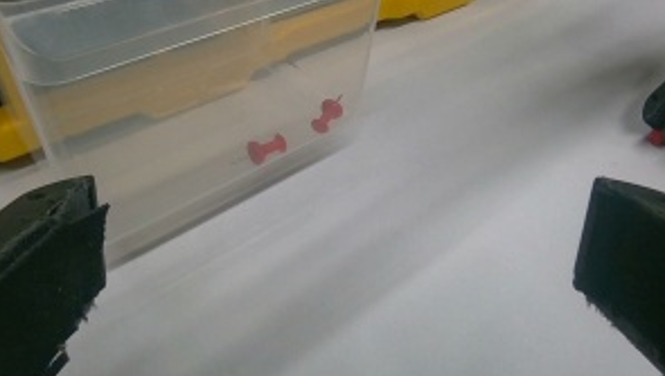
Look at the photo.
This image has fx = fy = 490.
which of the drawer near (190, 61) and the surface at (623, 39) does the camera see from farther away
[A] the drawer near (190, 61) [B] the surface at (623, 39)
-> B
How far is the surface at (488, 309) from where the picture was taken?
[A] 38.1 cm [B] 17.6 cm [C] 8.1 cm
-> B
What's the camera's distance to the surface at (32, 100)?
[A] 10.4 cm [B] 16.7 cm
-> A
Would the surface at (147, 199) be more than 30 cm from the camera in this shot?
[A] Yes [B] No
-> B
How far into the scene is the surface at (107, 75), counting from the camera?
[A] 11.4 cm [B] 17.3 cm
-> A
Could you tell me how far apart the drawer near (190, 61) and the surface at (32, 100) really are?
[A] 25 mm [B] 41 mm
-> B
